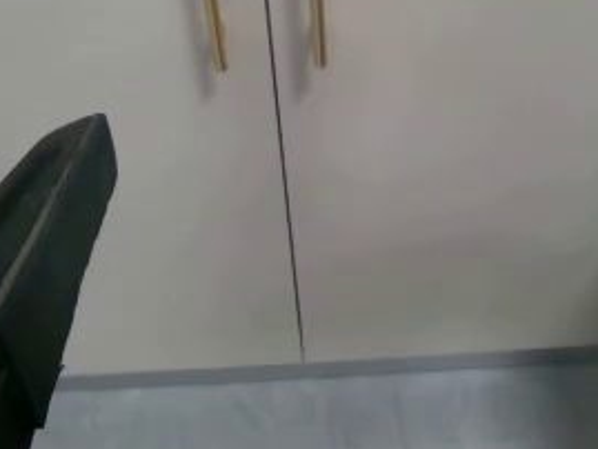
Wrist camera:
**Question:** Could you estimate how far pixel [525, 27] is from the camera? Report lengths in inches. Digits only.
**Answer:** 23.2

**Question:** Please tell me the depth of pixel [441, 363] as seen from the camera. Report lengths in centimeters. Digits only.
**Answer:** 101.2

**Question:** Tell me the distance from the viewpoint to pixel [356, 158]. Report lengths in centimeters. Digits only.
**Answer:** 69.1

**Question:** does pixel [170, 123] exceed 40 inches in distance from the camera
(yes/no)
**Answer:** no

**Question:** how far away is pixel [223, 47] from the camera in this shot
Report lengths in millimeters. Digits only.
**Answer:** 567

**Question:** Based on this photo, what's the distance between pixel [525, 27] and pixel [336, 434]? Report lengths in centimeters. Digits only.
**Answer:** 60.0

